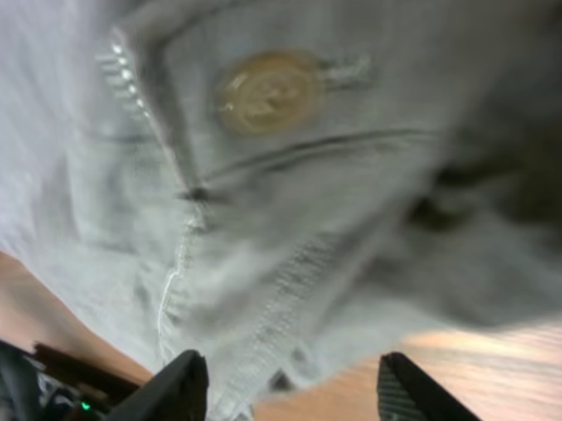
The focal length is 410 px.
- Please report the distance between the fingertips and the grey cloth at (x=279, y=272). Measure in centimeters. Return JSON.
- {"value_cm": 7.0}
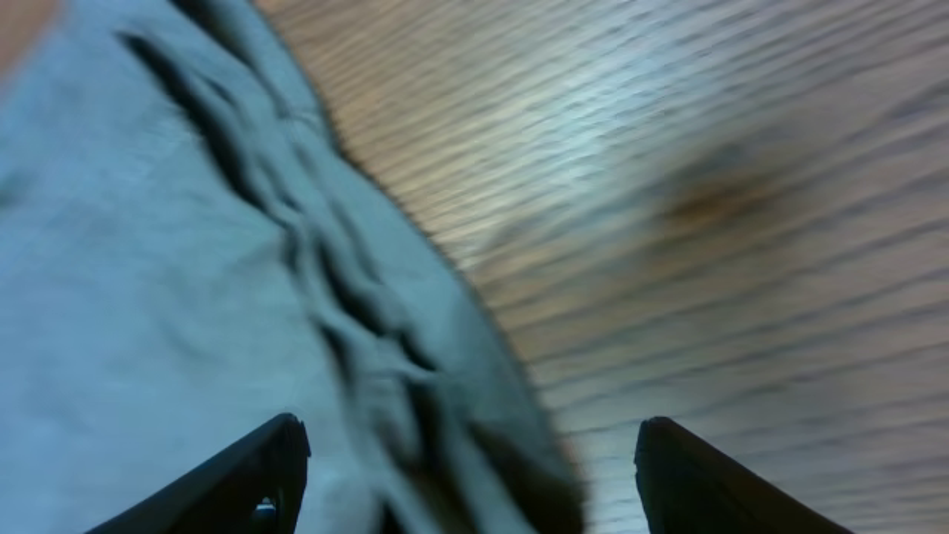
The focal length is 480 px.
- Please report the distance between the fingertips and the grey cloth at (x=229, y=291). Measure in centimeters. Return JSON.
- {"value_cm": 15.2}
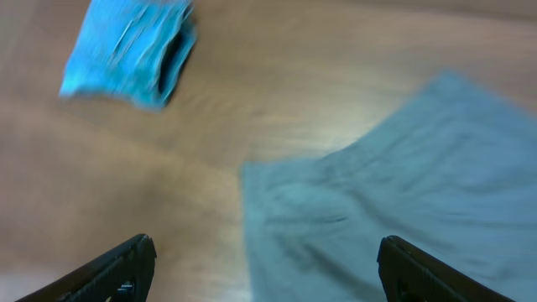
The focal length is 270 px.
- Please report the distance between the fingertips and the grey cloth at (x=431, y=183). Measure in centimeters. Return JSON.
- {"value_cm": 39.9}
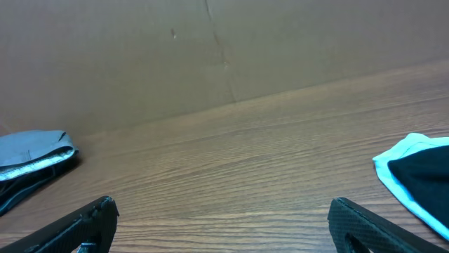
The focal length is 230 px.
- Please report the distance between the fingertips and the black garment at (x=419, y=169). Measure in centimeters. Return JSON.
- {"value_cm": 28.5}
